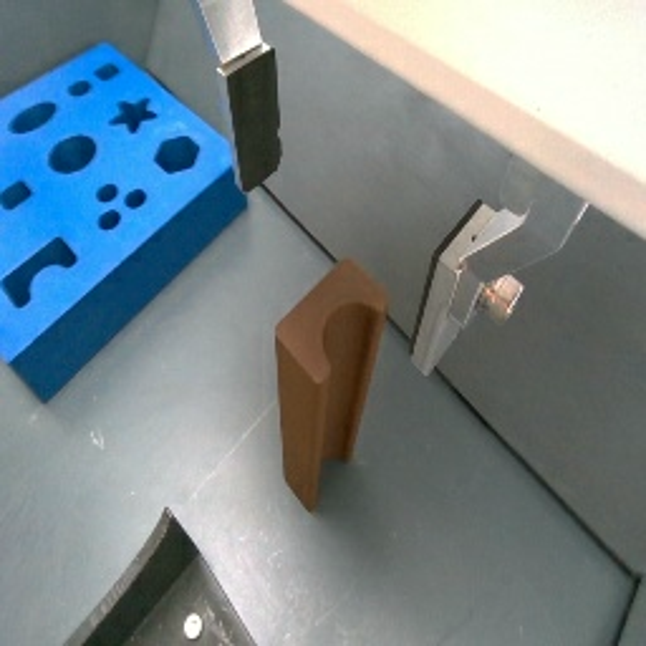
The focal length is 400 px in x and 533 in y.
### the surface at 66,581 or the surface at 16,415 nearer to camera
surface at 66,581

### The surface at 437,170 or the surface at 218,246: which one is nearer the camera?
surface at 437,170

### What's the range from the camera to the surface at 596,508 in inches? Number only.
10.8

